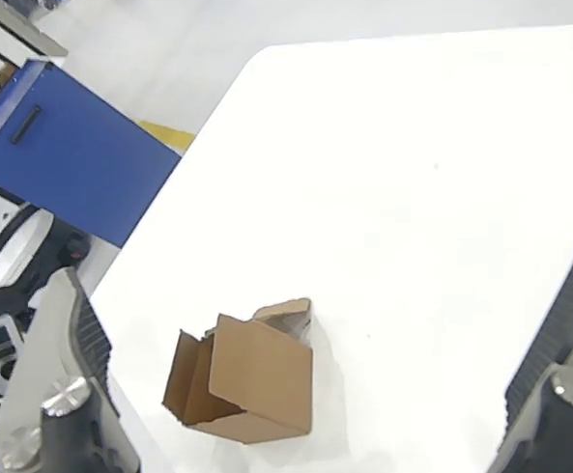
Operator: From this vantage point, how far off is the spot at pixel (x=61, y=26)? Roughly is fine.
Robot: About 5.9 m
Operator: Is the spot at pixel (x=158, y=123) farther from the camera than the spot at pixel (x=540, y=357), or is it the other way around?
Robot: The spot at pixel (x=158, y=123)
Operator: does the spot at pixel (x=218, y=10) sit closer to the lens than the spot at pixel (x=362, y=95) does
(yes/no)
Robot: No
Operator: What's the depth of the spot at pixel (x=56, y=200) in this frame? Roughly is fine.
Robot: About 1.6 m
Operator: How far does the spot at pixel (x=356, y=230) lie from the point of view of this shot? Roughly is fine.
Robot: About 0.5 m
Operator: distance from the spot at pixel (x=356, y=230) to the spot at pixel (x=540, y=357)? Roughly is fine.
Robot: About 0.4 m
Operator: In the actual world, the spot at pixel (x=218, y=10) is how far from the spot at pixel (x=61, y=26)? Roughly is fine.
Robot: About 3.5 m
